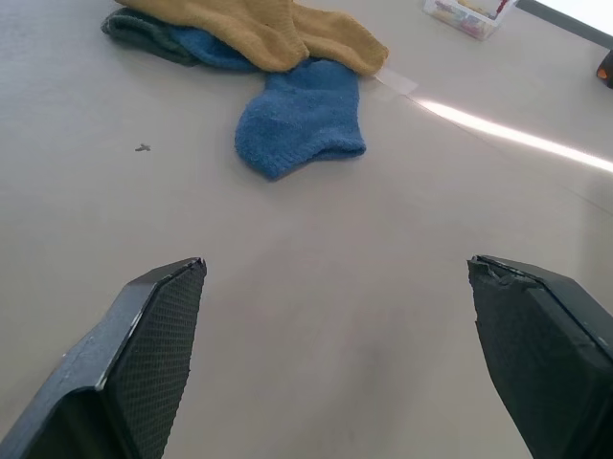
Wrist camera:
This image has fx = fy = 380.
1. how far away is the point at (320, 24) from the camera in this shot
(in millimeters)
357 mm.
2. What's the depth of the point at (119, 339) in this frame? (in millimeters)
61 mm.
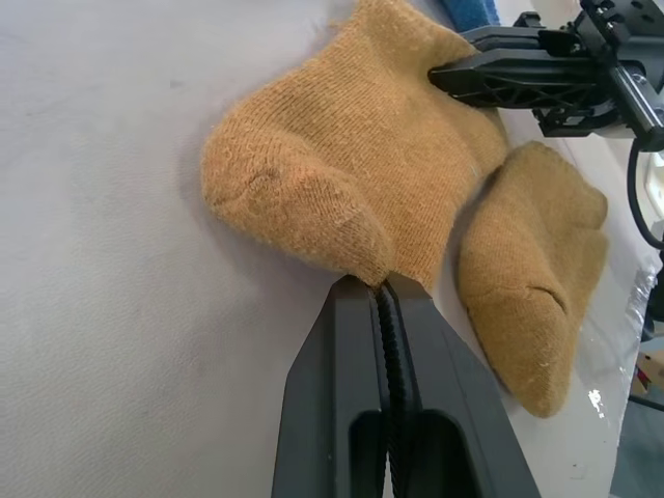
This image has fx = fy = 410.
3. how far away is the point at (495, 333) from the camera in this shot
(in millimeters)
147 mm.
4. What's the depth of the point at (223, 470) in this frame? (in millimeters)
82 mm.
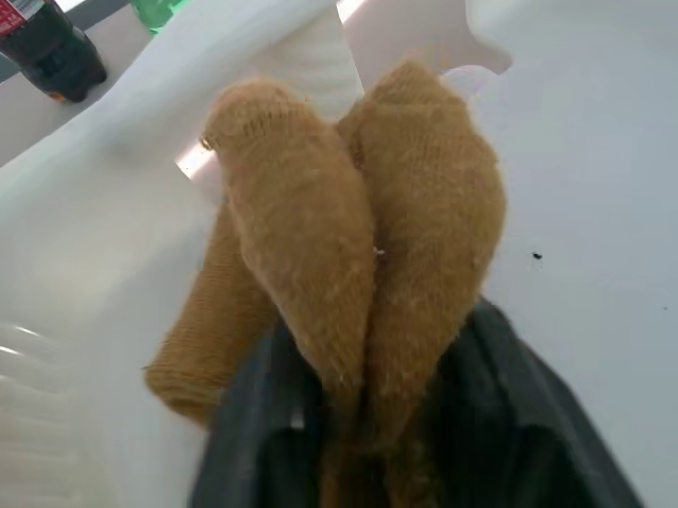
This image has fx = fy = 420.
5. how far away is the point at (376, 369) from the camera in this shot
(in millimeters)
60 mm.
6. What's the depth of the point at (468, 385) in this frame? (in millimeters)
58 mm.
